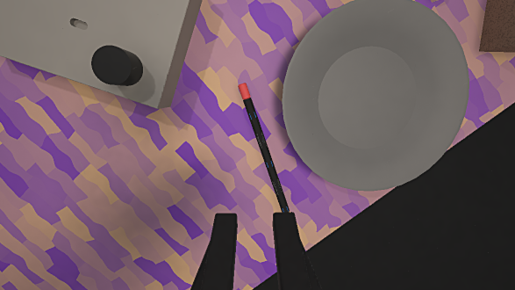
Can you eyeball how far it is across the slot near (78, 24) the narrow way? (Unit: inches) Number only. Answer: 0.2
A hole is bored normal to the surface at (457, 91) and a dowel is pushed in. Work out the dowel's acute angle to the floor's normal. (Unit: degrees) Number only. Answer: 27
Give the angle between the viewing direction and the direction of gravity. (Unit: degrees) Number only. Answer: 13
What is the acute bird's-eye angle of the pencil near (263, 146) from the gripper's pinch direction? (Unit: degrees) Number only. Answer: 72
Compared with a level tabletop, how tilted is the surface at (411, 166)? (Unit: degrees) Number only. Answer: 27
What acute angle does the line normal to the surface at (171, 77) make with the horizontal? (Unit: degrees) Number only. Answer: 0
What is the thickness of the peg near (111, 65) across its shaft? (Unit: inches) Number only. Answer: 1.0
